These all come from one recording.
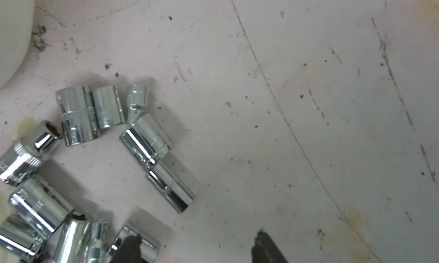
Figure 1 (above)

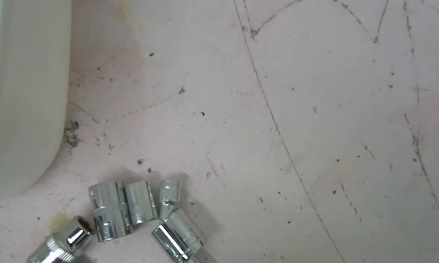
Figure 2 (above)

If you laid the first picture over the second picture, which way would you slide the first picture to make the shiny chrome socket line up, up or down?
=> down
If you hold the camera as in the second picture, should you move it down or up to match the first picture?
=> down
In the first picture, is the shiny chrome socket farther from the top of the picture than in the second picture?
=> no
